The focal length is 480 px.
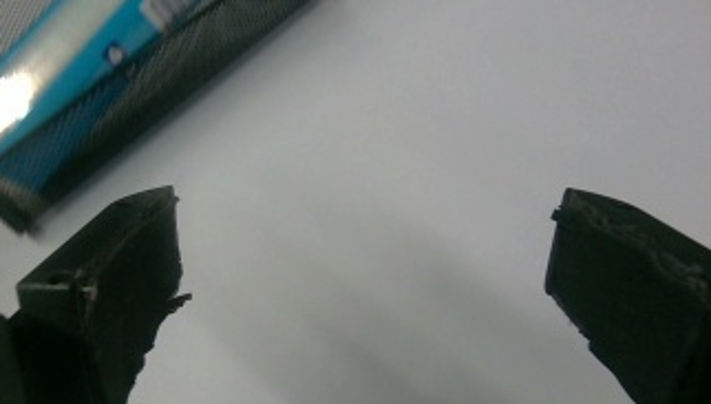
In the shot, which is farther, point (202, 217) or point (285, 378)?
point (202, 217)

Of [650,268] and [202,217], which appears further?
[202,217]

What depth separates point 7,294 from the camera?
0.815ft

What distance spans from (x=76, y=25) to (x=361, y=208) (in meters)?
0.191

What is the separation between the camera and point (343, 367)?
0.720 feet

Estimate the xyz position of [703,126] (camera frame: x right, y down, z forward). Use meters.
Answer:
(0.196, -0.043, 0.288)

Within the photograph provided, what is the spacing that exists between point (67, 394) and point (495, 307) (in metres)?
0.200

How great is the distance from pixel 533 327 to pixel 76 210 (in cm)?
26.2

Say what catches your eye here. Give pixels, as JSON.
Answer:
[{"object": "mesh basket", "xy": [213, 34]}]

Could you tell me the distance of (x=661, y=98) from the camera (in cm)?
30.3

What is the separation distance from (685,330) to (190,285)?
0.224m

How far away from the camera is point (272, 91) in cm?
32.9

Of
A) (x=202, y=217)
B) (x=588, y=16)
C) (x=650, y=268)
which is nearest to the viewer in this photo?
(x=650, y=268)

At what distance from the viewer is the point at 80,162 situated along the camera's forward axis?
0.297 metres

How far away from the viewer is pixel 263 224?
267 millimetres

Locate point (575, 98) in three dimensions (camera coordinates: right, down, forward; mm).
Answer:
(135, -64, 307)

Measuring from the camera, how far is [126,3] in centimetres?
26.4

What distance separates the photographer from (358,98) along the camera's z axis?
0.319m
